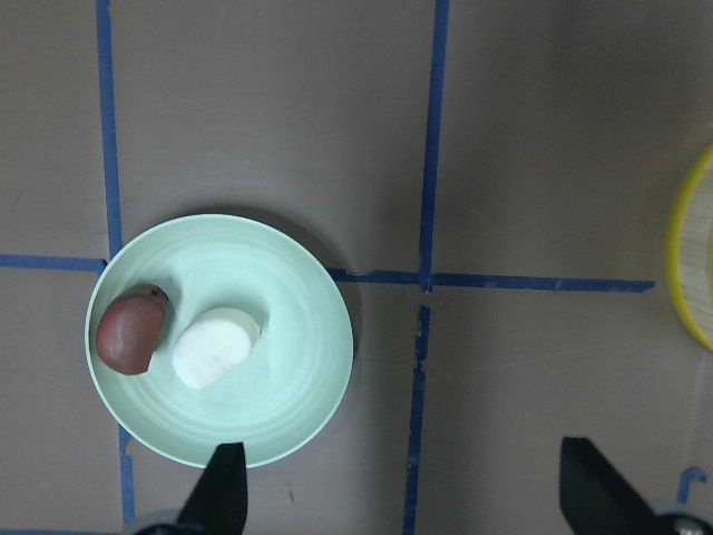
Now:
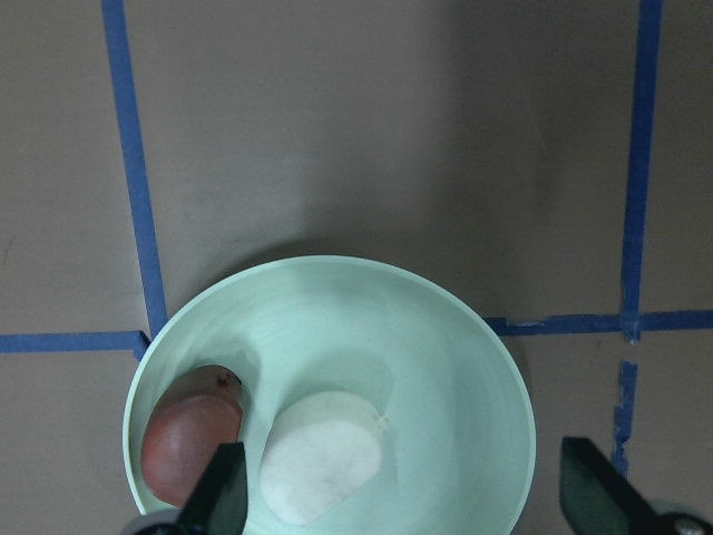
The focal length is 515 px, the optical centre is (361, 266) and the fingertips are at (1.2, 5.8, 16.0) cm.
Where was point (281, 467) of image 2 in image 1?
[186, 347]
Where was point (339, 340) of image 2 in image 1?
[234, 275]
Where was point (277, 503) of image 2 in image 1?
[182, 371]
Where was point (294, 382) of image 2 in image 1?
[203, 301]
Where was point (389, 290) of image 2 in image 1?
[268, 243]
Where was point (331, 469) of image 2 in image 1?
[218, 350]
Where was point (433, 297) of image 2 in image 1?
[295, 250]
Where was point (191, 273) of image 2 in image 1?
[140, 222]
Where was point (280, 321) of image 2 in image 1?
[196, 259]
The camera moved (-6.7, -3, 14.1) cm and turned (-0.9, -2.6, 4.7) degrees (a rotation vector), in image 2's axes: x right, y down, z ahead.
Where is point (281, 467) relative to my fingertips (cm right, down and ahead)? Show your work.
Same point in image 1: (186, 347)
Lens distortion: small
Corrected for the turn = (186, 347) rotated by (0.9, 2.6, -4.7) degrees = (219, 351)
Shift in y = 351 - 467 = -116 px
Pixels from centre = 351 - 266 = 85 px
Depth = (focal length * move down - pixels from centre * move ahead) / shift = (515 * (-3) - 85 * 14.1) / (-116) = (-1545 - 1198.5) / (-116) = -2743.5 / (-116) = 23.7 cm
Right of the camera = (x - centre x) * depth / focal length = (281 - 361) * 23.7 / 515 = -3.7 cm
Down from the camera = (y - centre y) * depth / focal length = (467 - 266) * 23.7 / 515 = 9.2 cm
Offset = (right, down, depth) - fingertips = (-3.7, 9.2, 23.7) - (1.2, 5.8, 16.0) = (-4.9, 3.4, 7.7) cm
Between the fingers? no
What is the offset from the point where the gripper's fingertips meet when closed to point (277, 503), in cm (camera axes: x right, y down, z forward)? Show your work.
Same point in image 1: (182, 371)
Lens distortion: small
Corrected for the turn = (182, 371) rotated by (0.9, 2.6, -4.7) degrees = (217, 374)
Shift in y = 374 - 503 = -129 px
Pixels from centre = 374 - 266 = 108 px
Depth = (focal length * move down - pixels from centre * move ahead) / shift = (515 * (-3) - 108 * 14.1) / (-129) = (-1545 - 1522.8) / (-129) = -3067.8 / (-129) = 23.8 cm
Right of the camera = (x - centre x) * depth / focal length = (277 - 361) * 23.8 / 515 = -3.9 cm
Down from the camera = (y - centre y) * depth / focal length = (503 - 266) * 23.8 / 515 = 11.0 cm
Offset = (right, down, depth) - fingertips = (-3.9, 11.0, 23.8) - (1.2, 5.8, 16.0) = (-5.1, 5.2, 7.8) cm
Between the fingers? no
